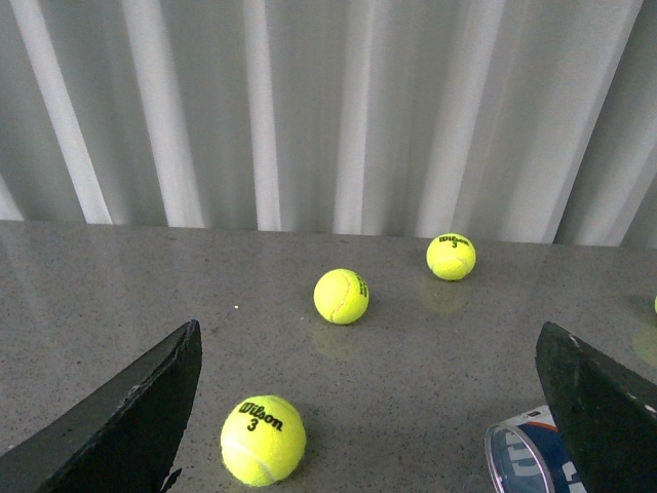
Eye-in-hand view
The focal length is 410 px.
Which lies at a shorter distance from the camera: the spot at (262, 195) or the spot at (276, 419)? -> The spot at (276, 419).
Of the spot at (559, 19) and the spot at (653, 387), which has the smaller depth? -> The closer one is the spot at (653, 387).
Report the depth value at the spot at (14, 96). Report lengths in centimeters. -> That's 61.4 cm.
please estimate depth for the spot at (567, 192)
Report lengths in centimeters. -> Approximately 66.1 cm.
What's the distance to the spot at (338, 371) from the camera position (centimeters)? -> It's about 44.6 cm away.
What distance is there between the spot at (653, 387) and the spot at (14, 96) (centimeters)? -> Estimated: 80.2 cm.
